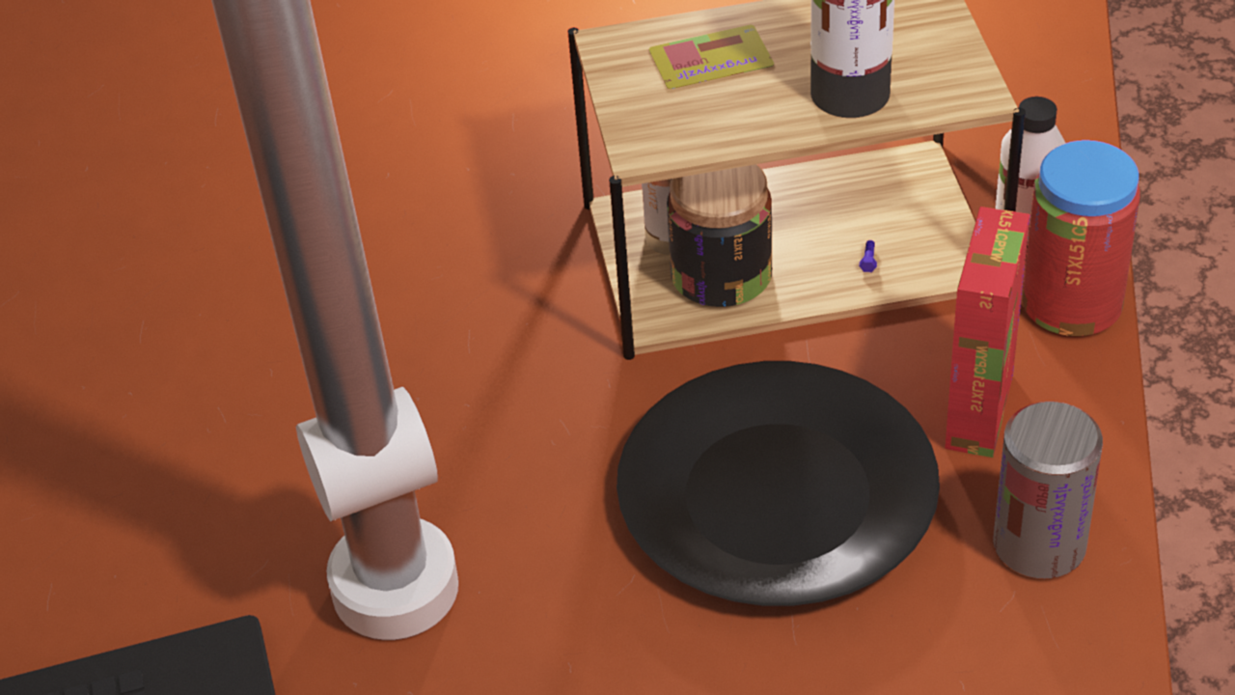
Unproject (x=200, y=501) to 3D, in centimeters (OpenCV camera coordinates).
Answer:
(-31.5, 11.6, 164.0)

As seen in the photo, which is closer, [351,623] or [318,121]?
[318,121]

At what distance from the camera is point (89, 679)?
1.517 m

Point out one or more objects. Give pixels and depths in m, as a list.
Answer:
- bolt [868,258]: 1.751 m
- jar [721,236]: 1.677 m

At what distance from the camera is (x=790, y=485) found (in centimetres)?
161.3

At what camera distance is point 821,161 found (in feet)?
6.085

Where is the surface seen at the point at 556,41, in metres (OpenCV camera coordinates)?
(-0.056, -0.282, 2.004)

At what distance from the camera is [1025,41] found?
1.964m

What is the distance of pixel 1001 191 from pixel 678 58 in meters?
0.290

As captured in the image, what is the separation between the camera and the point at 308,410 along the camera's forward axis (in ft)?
5.574

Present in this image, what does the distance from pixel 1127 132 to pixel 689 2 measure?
46.26 inches

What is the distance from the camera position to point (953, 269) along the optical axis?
1.754 metres

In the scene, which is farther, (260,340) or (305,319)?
(260,340)

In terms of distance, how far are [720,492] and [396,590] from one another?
0.255m

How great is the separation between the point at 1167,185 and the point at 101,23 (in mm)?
1515

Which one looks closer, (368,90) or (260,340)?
(260,340)

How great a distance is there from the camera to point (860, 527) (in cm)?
158.0

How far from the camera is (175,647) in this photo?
5.025ft
